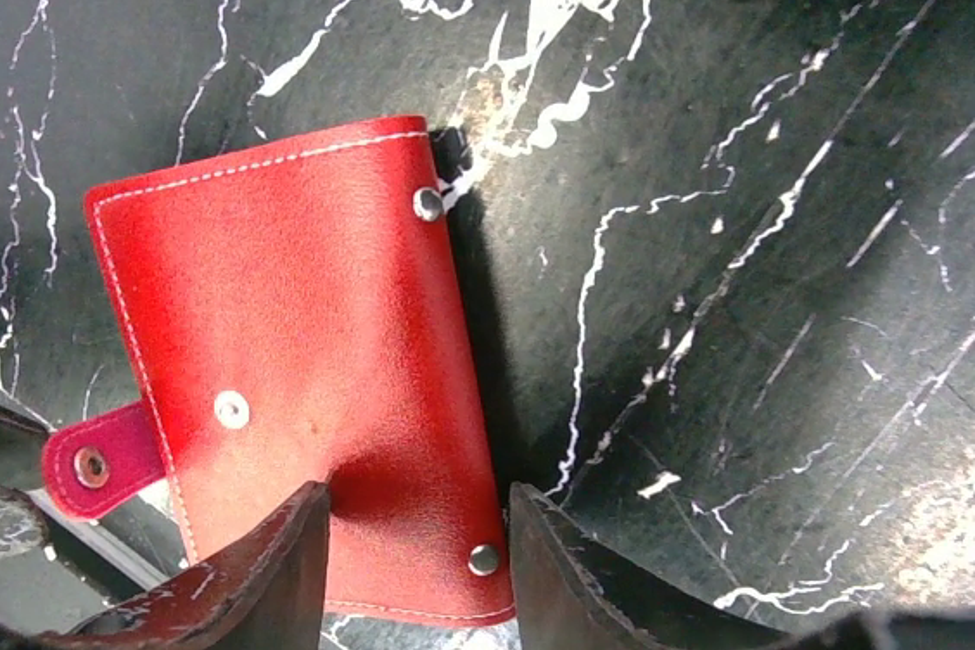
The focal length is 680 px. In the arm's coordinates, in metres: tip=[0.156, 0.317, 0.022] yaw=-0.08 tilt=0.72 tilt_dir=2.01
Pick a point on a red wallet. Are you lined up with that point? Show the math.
Red wallet: at (280, 277)
Where the gripper would land if lowered vertically: (420, 503)
Offset right in the image ≈ -0.026 m
Offset up in the image ≈ 0.049 m
Image right, in the arm's axes = (cos(yaw), sin(yaw)) = (cos(-0.08), sin(-0.08)) = (0.997, -0.080)
Image up, in the arm's axes = (-sin(yaw), cos(yaw)) = (0.080, 0.997)
Move = offset right · image right + offset up · image up = -0.026 · (0.997, -0.080) + 0.049 · (0.080, 0.997) = (-0.022, 0.051) m
Target = tip + move = (0.156, 0.317) + (-0.022, 0.051) = (0.134, 0.368) m
Length of the move = √((-0.022)² + 0.051²) = 0.056 m
Lined up (within 0.02 m)? 0.056 ≥ 0.02, so no
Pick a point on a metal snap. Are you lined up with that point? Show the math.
Metal snap: at (89, 464)
Where the gripper would land if lowered vertically: (420, 503)
Offset right in the image ≈ -0.072 m
Offset up in the image ≈ 0.007 m
Image right, in the arm's axes = (cos(yaw), sin(yaw)) = (cos(-0.08), sin(-0.08)) = (0.997, -0.080)
Image up, in the arm's axes = (-sin(yaw), cos(yaw)) = (0.080, 0.997)
Move = offset right · image right + offset up · image up = -0.072 · (0.997, -0.080) + 0.007 · (0.080, 0.997) = (-0.071, 0.013) m
Target = tip + move = (0.156, 0.317) + (-0.071, 0.013) = (0.085, 0.330) m
Length of the move = √((-0.071)² + 0.013²) = 0.072 m
Lined up (within 0.02 m)? 0.072 ≥ 0.02, so no
